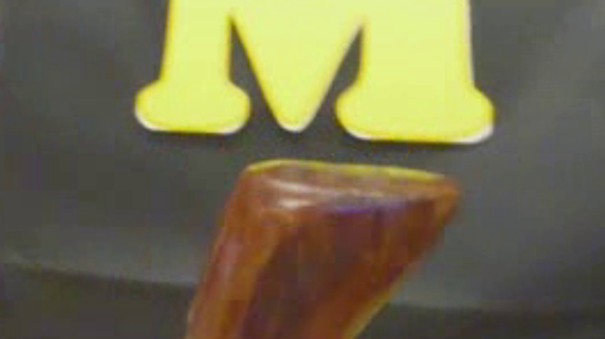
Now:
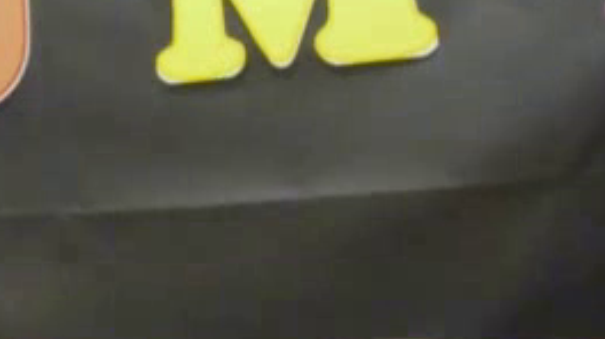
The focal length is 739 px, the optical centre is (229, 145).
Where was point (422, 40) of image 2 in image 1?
[472, 122]
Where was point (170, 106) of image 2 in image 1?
[149, 155]
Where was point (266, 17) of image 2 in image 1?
[282, 63]
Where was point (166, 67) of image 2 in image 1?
[149, 108]
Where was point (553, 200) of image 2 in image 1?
[588, 332]
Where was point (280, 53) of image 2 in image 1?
[293, 112]
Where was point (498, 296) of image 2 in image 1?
out of view
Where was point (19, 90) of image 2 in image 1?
out of view
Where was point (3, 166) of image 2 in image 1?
out of view
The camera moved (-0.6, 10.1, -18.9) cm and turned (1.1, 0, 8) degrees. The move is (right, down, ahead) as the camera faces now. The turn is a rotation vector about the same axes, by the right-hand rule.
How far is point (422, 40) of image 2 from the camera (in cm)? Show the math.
In image 1: (472, 122)
Lens distortion: too large to triangulate
Depth ~ 90.5 cm
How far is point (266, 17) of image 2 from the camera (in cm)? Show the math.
In image 1: (282, 63)
Lens distortion: too large to triangulate
Depth ~ 94.3 cm
